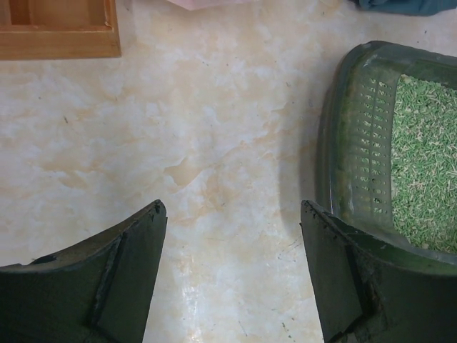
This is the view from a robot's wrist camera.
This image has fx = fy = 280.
### Where should a robot be, left or right of the litter box at (x=353, y=173), to push it away from the side edge of the picture it's nearest?
[A] left
[B] right
[B]

### Say someone nudges the litter box at (x=353, y=173) straight away from the middle of the picture. Would it slide right or left?
[A] right
[B] left
[A]

